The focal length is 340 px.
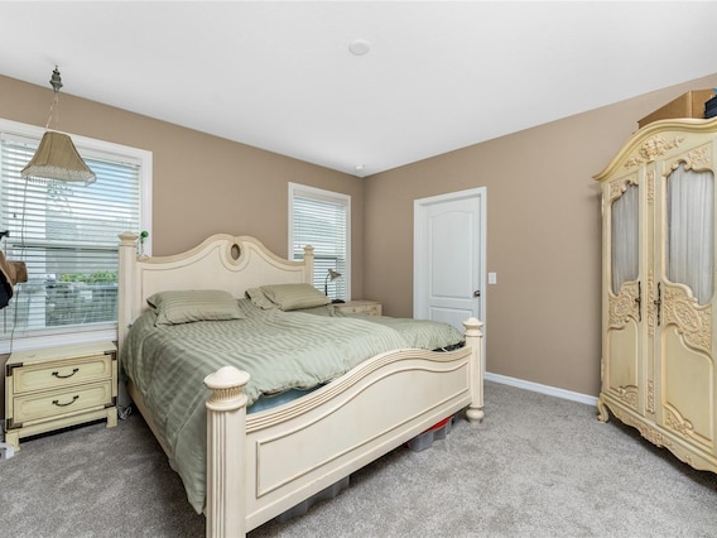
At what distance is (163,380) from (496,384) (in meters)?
2.98

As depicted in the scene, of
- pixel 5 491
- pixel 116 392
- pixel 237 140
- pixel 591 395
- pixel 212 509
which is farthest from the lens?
pixel 237 140

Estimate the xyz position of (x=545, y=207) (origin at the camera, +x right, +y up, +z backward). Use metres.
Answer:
(1.69, 0.55, -3.16)

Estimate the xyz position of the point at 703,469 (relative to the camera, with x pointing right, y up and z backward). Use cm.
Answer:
(172, -100, -177)

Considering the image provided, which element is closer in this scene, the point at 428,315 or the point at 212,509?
the point at 212,509

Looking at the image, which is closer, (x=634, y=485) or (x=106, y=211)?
(x=634, y=485)

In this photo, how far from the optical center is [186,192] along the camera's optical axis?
10.3 feet

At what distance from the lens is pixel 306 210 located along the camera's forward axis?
165 inches

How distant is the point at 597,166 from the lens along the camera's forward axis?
2869 mm

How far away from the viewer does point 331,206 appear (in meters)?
4.47

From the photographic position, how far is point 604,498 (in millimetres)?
1738

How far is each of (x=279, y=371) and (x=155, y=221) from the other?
226 centimetres

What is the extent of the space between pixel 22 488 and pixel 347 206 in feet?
12.7

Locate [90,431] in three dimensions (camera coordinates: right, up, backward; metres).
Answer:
(-1.87, -1.13, -2.31)

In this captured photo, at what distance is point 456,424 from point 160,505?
1.89 meters

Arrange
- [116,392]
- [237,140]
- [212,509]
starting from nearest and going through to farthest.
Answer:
[212,509]
[116,392]
[237,140]

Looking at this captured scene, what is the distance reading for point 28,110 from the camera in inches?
92.8

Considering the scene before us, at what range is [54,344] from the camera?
245 cm

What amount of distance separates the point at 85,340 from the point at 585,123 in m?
4.39

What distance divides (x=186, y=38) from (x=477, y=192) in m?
2.84

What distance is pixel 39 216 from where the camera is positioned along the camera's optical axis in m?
2.42

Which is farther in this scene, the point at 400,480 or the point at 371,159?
the point at 371,159

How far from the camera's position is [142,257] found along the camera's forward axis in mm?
2728
